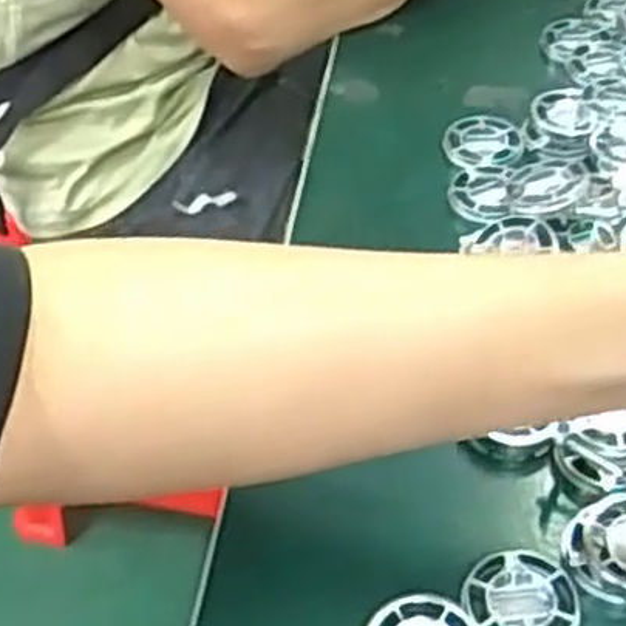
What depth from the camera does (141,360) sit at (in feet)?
1.115

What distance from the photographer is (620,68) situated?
58.3cm

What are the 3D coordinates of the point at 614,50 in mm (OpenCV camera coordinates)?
(162, -142, 603)

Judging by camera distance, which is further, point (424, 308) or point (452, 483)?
point (452, 483)

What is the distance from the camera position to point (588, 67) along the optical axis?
23.46 inches

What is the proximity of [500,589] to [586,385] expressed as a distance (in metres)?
0.091

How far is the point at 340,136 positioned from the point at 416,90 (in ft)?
0.170

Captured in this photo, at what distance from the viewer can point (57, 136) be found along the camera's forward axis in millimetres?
860

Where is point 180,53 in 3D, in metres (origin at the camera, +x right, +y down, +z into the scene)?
(-0.102, -0.199, 0.863)

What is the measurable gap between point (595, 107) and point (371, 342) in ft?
0.921

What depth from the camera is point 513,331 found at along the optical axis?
33.2 cm

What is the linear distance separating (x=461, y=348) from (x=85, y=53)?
58.4cm

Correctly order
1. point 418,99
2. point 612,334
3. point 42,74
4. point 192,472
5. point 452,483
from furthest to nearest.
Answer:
point 42,74, point 418,99, point 452,483, point 192,472, point 612,334

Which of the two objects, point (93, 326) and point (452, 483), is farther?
point (452, 483)

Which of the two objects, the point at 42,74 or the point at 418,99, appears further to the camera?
the point at 42,74

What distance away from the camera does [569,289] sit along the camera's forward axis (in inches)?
13.07

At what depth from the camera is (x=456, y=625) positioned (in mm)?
377

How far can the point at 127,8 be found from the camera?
82.8 cm

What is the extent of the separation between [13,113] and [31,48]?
0.058 meters

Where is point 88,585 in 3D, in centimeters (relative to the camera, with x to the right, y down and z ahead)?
(-25.6, 31.1, 128.9)

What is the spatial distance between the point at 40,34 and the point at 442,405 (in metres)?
0.582

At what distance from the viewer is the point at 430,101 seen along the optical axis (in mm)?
612

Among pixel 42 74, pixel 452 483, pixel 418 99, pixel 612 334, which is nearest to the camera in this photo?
pixel 612 334
